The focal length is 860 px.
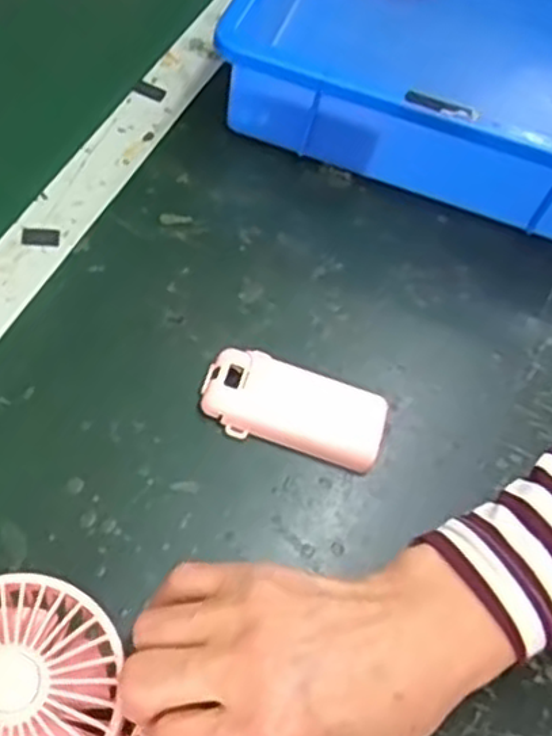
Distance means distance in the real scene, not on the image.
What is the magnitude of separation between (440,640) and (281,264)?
26.2 centimetres

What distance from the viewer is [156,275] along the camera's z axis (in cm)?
49.5

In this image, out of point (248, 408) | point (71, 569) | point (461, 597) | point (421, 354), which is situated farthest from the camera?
point (421, 354)

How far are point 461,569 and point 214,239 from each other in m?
0.26

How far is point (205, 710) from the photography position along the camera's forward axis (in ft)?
1.00

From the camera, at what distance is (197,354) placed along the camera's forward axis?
1.552 ft

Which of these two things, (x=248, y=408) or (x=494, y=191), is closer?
(x=248, y=408)

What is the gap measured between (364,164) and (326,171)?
0.03 metres

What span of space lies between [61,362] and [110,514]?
3.52 inches

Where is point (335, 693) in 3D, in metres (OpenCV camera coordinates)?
(0.018, 0.108, 0.298)

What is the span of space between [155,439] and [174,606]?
0.423 ft

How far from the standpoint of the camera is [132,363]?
1.518 feet

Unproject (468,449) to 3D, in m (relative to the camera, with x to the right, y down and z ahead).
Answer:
(0.100, 0.042, 0.479)

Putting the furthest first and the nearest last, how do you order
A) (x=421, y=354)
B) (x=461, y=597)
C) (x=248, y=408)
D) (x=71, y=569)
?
1. (x=421, y=354)
2. (x=248, y=408)
3. (x=71, y=569)
4. (x=461, y=597)

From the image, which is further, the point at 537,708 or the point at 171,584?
the point at 537,708

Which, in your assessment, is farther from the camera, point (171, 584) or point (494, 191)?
point (494, 191)

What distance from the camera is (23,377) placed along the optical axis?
0.45 m

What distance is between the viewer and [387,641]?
1.033 feet

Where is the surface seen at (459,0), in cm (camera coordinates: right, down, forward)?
(14.3, -29.4, 69.8)

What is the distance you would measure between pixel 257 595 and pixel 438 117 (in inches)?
11.90

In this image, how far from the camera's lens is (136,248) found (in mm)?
503

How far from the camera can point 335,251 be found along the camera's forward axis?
0.53 meters

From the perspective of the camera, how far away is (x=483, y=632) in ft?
1.05
